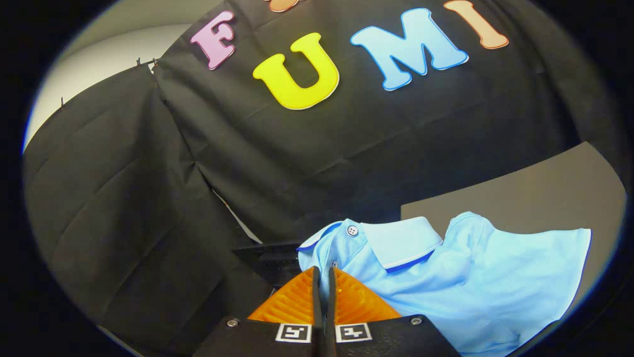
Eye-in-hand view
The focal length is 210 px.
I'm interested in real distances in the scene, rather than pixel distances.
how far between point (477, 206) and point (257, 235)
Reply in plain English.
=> The straight-line distance between point (477, 206) and point (257, 235) is 93.6cm.
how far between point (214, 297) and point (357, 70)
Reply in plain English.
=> The straight-line distance between point (214, 297) and point (357, 70) is 118.6cm.
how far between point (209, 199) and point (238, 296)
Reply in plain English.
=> The straight-line distance between point (209, 199) and point (238, 296) is 52.1cm.
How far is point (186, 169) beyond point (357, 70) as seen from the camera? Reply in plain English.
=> Seen from the camera, point (186, 169) lies further off than point (357, 70) by about 16.1cm.
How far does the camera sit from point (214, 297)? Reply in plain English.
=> Point (214, 297) sits 67.1cm from the camera.
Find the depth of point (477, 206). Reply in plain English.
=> The camera's distance to point (477, 206) comes out to 21.6cm.
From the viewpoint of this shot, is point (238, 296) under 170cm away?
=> Yes
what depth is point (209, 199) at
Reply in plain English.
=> Point (209, 199) sits 83.7cm from the camera.
